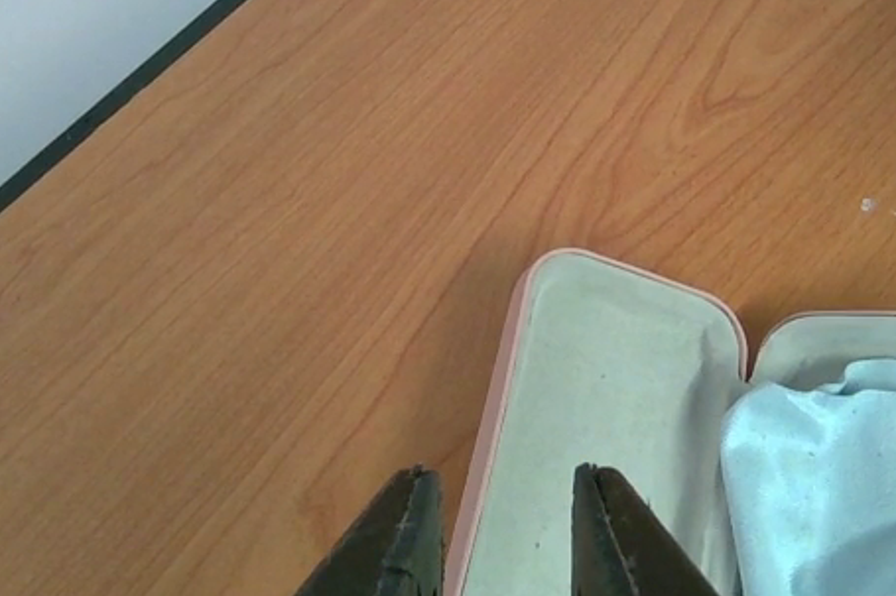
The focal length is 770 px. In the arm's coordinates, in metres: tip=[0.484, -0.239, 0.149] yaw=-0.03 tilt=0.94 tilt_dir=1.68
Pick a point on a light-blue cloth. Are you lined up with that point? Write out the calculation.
Light-blue cloth: at (883, 528)
Going straight down, the gripper lands at: (594, 589)
Error right in the picture ≈ 0.073 m
Error up in the picture ≈ 0.012 m
Picture right, in the arm's axes = (cos(yaw), sin(yaw)) = (cos(-0.03), sin(-0.03)) = (1.000, -0.030)
Picture up, in the arm's axes = (-sin(yaw), cos(yaw)) = (0.030, 1.000)
Move = error right × picture right + error up × picture up = 0.073 × (1.000, -0.030) + 0.012 × (0.030, 1.000) = (0.073, 0.010) m
Goal = tip + move = (0.484, -0.239) + (0.073, 0.010) = (0.557, -0.229) m
Length of the move = √(0.073² + 0.010²) = 0.074 m
Lined up (within 0.02 m)? 0.074 ≥ 0.02, so no
